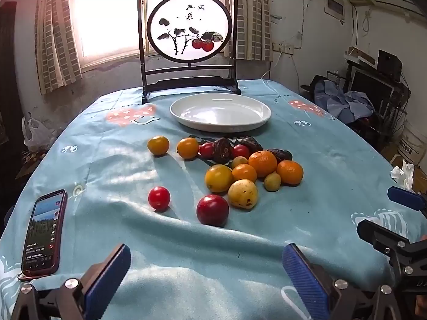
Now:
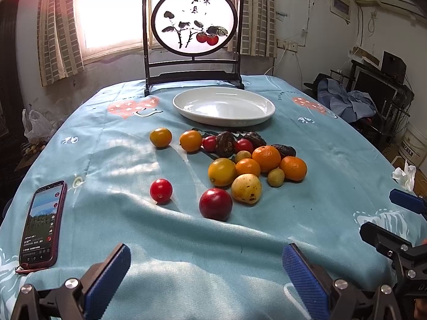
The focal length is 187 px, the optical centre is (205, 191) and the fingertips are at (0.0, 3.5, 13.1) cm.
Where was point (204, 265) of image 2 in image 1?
[202, 270]
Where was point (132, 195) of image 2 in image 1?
[131, 203]
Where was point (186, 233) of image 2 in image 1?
[184, 239]
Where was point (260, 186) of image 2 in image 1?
[256, 191]
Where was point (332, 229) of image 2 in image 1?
[330, 232]
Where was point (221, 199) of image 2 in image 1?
[217, 205]
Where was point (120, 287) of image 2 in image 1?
[121, 290]
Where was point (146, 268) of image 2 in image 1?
[146, 273]
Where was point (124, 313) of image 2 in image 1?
[125, 317]
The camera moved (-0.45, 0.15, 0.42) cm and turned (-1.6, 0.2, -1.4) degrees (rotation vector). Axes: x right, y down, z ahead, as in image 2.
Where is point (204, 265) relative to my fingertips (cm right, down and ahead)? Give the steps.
In image 1: (202, 270)
Lens distortion: small
With the camera's turn undone = (202, 270) rotated by (1.6, -0.2, 1.4) degrees = (200, 264)
Shift in x = 200 - 204 = -4 px, too small to triangulate
Estimated depth ≈ 17.6 cm
Right of the camera ≈ -0.1 cm
Down from the camera ≈ 7.4 cm
From the fingertips = (right, down, depth) - fingertips = (-0.1, 7.4, 17.6) - (0.0, 3.5, 13.1) = (-0.1, 3.9, 4.5) cm
Between the fingers? no
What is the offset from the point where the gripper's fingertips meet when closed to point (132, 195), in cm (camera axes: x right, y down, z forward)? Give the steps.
In image 1: (131, 203)
Lens distortion: small
With the camera's turn undone = (131, 203) rotated by (1.6, -0.2, 1.4) degrees = (130, 196)
Shift in x = 130 - 132 = -2 px, too small to triangulate
Estimated depth ≈ 22.9 cm
Right of the camera ≈ -9.4 cm
Down from the camera ≈ 0.5 cm
From the fingertips = (right, down, depth) - fingertips = (-9.4, 0.5, 22.9) - (0.0, 3.5, 13.1) = (-9.4, -3.0, 9.8) cm
Between the fingers? no
